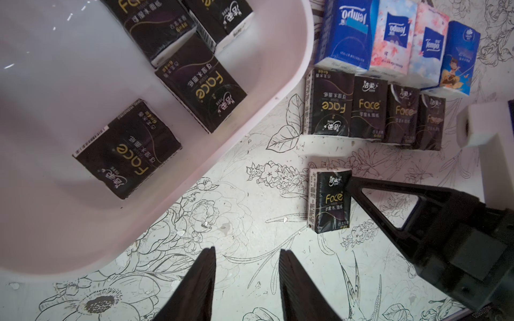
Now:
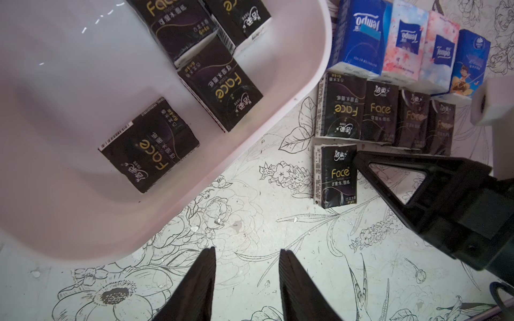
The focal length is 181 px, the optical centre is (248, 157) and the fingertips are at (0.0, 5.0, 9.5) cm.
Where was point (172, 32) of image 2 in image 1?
[147, 30]
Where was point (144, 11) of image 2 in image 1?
[116, 8]
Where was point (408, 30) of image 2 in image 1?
[396, 23]
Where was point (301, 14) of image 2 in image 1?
[282, 7]
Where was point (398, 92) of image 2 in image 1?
[387, 87]
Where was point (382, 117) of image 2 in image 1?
[371, 113]
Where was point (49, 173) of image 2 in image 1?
[21, 182]
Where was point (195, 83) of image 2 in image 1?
[174, 84]
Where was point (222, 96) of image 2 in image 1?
[203, 96]
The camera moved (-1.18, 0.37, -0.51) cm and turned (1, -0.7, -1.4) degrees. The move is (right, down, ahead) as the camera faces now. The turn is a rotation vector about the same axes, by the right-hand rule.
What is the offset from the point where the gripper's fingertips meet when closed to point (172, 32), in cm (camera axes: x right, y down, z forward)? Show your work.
Same point in image 1: (147, 30)
Lens distortion: small
Without the rotation = (147, 30) rotated by (-1, 0.7, 1.4) degrees = (154, 33)
Disparity in x = 154 - 172 = -18 px
Pixels from centre = 154 - 248 = -94 px
Depth = (focal length * move right - pixels from centre * move ahead) / disparity = (181 * (-1.18) - (-94) * (-0.51)) / (-18) = (-213.58 - 47.94) / (-18) = -261.52 / (-18) = 14.5 cm
Right of the camera ≈ -6.2 cm
Down from the camera ≈ -9.4 cm
Offset = (right, down, depth) - fingertips = (-6.2, -9.4, 14.5) - (0.0, 5.0, 9.5) = (-6.2, -14.4, 5.0) cm
Would closing now pinch that exact spot? no
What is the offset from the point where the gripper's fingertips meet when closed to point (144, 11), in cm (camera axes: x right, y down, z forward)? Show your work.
Same point in image 1: (116, 8)
Lens distortion: small
Without the rotation = (116, 8) rotated by (-1, 0.7, 1.4) degrees = (125, 11)
Disparity in x = 125 - 144 = -19 px
Pixels from centre = 125 - 248 = -123 px
Depth = (focal length * move right - pixels from centre * move ahead) / disparity = (181 * (-1.18) - (-123) * (-0.51)) / (-19) = (-213.58 - 62.73) / (-19) = -276.31 / (-19) = 14.5 cm
Right of the camera ≈ -8.3 cm
Down from the camera ≈ -11.0 cm
Offset = (right, down, depth) - fingertips = (-8.3, -11.0, 14.5) - (0.0, 5.0, 9.5) = (-8.3, -16.0, 5.0) cm
Would closing now pinch that exact spot? no
